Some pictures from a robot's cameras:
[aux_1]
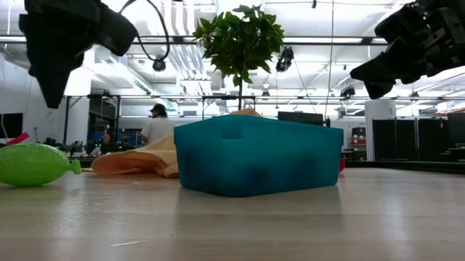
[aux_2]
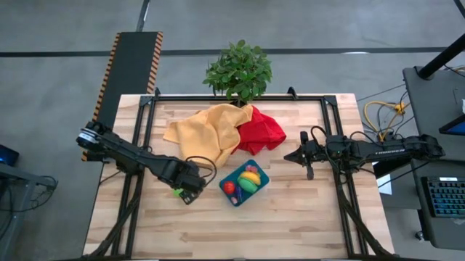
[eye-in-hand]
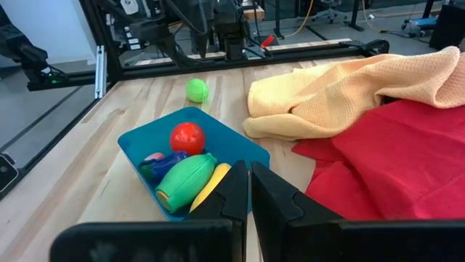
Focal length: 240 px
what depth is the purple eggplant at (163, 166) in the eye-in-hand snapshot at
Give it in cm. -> Around 31.6cm.
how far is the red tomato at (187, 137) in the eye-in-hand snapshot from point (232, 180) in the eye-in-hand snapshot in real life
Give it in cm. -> Around 25.5cm.
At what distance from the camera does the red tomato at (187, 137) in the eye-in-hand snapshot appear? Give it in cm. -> Around 33.0cm.
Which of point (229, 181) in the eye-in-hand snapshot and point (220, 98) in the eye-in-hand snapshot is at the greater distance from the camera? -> Point (220, 98) in the eye-in-hand snapshot.
